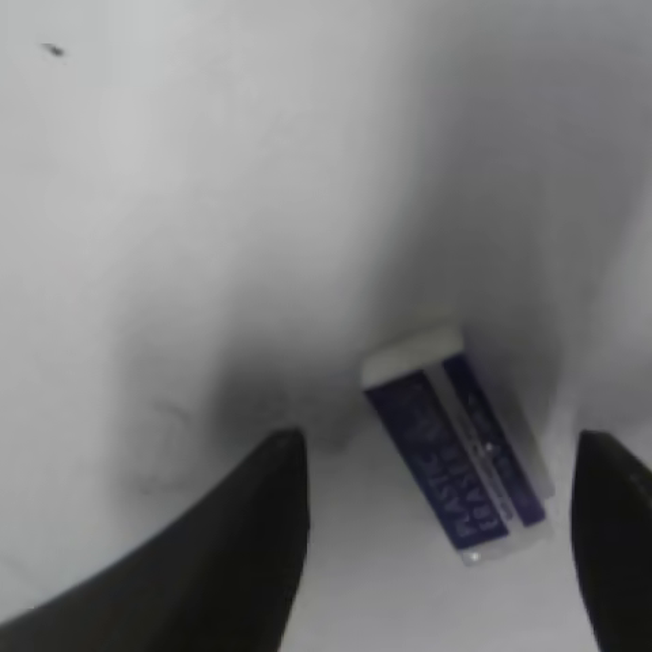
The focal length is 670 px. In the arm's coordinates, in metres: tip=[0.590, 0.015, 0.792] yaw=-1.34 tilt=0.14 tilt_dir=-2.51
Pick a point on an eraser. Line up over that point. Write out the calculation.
Eraser: pixel (459, 440)
Going straight down, the gripper lands at: (436, 458)
Error right in the picture ~ 0.004 m
Error up in the picture ~ 0.004 m
Picture right, in the arm's axes = (cos(yaw), sin(yaw)) = (cos(-1.34), sin(-1.34)) = (0.229, -0.973)
Picture up, in the arm's axes = (-sin(yaw), cos(yaw)) = (0.973, 0.229)
Move = error right * picture right + error up * picture up = 0.004 * (0.229, -0.973) + 0.004 * (0.973, 0.229) = (0.005, -0.003) m
New position = tip + move = (0.590, 0.015) + (0.005, -0.003) = (0.595, 0.012) m
Distance to move = sqrt(0.005**2 + (-0.003)**2) = 0.006 m
Lined up before the move (within 0.02 m)? 0.006 < 0.02, so yes
